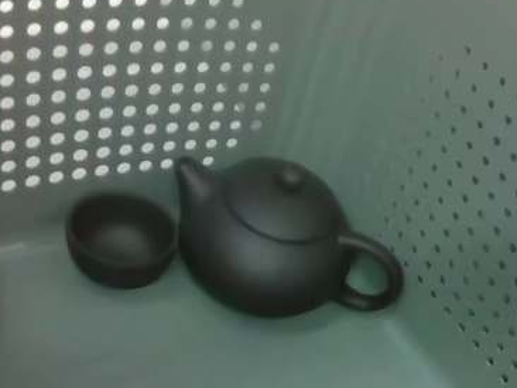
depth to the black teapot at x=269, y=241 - 14.5 inches.
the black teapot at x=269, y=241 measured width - 3.3 inches.
